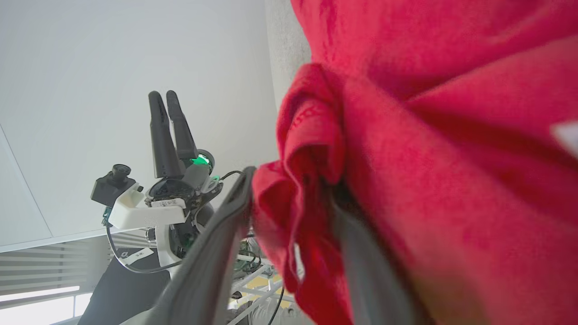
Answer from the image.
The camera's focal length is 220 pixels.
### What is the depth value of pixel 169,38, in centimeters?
59.7 cm

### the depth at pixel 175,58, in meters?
0.611 m

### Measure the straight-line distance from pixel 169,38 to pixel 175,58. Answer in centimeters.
5.5 cm

